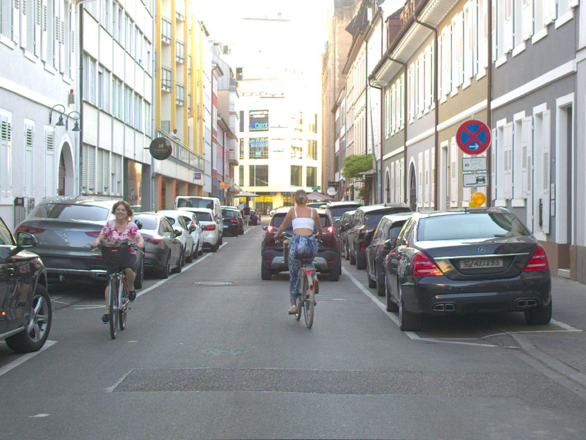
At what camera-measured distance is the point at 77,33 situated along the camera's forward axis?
36.5 m

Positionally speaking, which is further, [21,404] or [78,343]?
[78,343]

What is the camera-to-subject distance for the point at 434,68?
4733 centimetres

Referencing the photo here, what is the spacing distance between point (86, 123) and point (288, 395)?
2809cm

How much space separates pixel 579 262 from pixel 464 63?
16.3 m

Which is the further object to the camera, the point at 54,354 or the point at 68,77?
the point at 68,77

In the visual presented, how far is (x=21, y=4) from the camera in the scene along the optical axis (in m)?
28.7

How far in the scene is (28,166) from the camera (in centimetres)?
2930

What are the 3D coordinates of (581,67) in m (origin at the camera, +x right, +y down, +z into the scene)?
(5.33, -2.80, 23.13)

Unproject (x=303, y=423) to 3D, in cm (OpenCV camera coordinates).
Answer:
(8, 143, 886)

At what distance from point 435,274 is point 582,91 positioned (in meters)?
9.82

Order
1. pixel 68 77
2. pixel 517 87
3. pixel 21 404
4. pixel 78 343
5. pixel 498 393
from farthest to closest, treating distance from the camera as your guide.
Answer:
pixel 68 77 → pixel 517 87 → pixel 78 343 → pixel 498 393 → pixel 21 404

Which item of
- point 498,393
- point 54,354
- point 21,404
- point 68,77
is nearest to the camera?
point 21,404

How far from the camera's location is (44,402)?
9831mm

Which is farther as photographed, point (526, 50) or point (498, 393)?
point (526, 50)

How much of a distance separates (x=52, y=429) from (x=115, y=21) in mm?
35890

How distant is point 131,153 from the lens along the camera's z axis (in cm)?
4751

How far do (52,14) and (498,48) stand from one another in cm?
1158

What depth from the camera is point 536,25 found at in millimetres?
27735

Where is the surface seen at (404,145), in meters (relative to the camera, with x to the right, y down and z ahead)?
(5.36, -3.55, 60.34)

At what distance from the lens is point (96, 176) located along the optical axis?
130 ft

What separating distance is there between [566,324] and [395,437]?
818 centimetres

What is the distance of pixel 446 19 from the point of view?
42.6m
